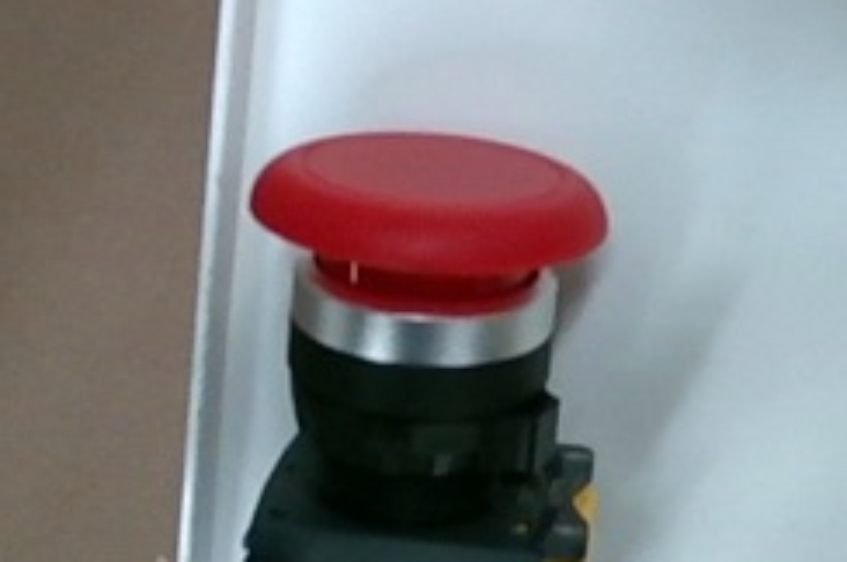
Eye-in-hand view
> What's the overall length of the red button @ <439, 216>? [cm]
Probably 4 centimetres.
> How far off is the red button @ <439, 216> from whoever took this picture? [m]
Somewhere near 0.14 metres.
